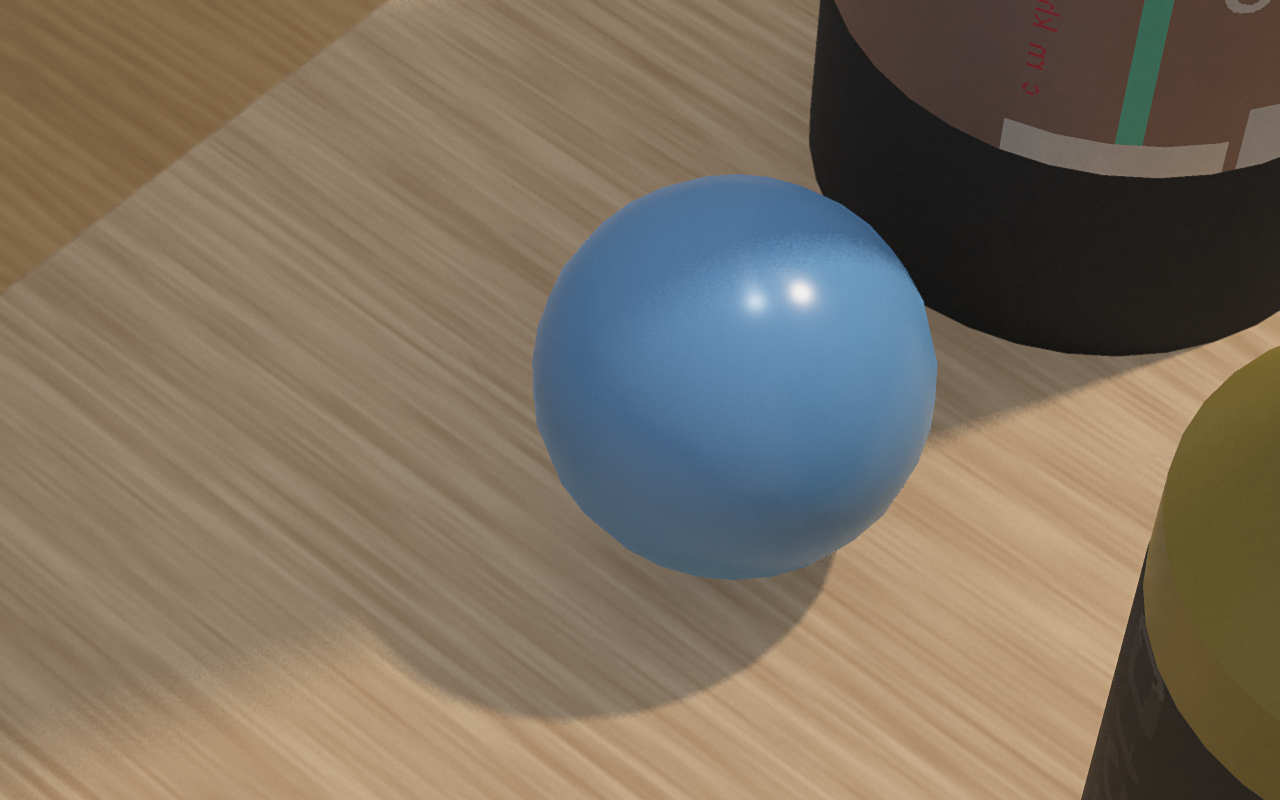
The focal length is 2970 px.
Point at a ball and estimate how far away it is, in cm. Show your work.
Location: (734, 376)
Edges: (688, 181), (778, 574)
Span in pixels = sqrt((778 - 688)^2 + (574 - 181)^2) = 403 px
Real span ≈ 5.4 cm
Distance from the camera = focal length * real span / span in pixels = 2970 * 5.4 / 403 = 39.8 cm
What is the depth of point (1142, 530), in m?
0.428
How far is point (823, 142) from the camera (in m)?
0.460
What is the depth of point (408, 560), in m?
0.422
